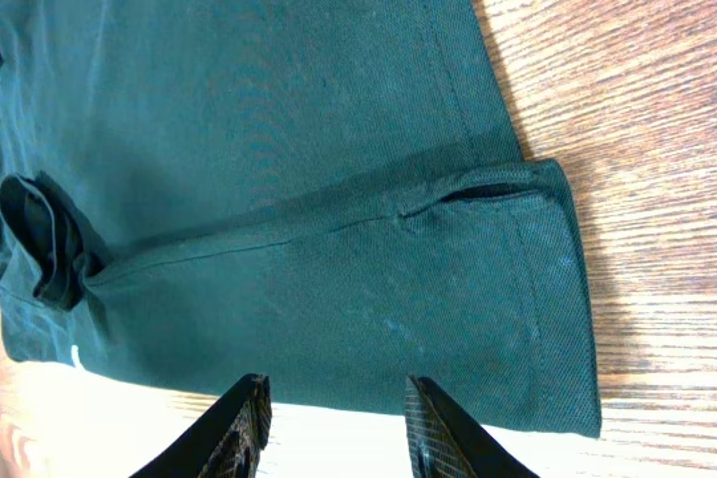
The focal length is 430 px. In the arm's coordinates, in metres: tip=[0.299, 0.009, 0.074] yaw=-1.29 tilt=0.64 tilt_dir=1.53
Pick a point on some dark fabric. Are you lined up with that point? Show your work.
Dark fabric: pixel (328, 233)
Where the gripper would land if lowered straight down: (469, 287)
Offset right in the picture ≈ -0.067 m
Offset up in the picture ≈ 0.012 m
Picture right, in the arm's axes = (cos(yaw), sin(yaw)) = (cos(-1.29), sin(-1.29)) = (0.277, -0.961)
Picture up, in the arm's axes = (-sin(yaw), cos(yaw)) = (0.961, 0.277)
Move = offset right * picture right + offset up * picture up = -0.067 * (0.277, -0.961) + 0.012 * (0.961, 0.277) = (-0.007, 0.068) m
Target = tip + move = (0.299, 0.009) + (-0.007, 0.068) = (0.292, 0.077) m
Length of the move = sqrt((-0.007)^2 + 0.068^2) = 0.068 m
Lined up (within 0.02 m)? 0.068 >= 0.02, so no
